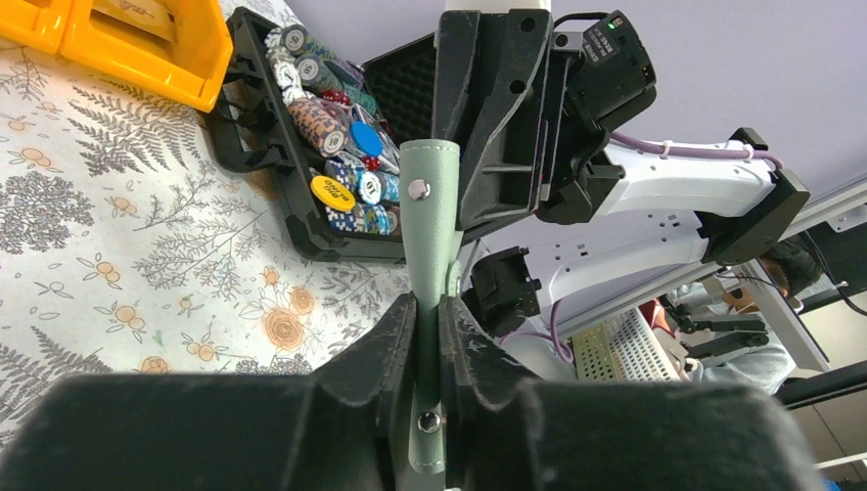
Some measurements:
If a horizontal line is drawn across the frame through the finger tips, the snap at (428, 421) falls below it.
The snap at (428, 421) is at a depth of 13.2cm.
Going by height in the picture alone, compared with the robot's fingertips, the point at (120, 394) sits lower.
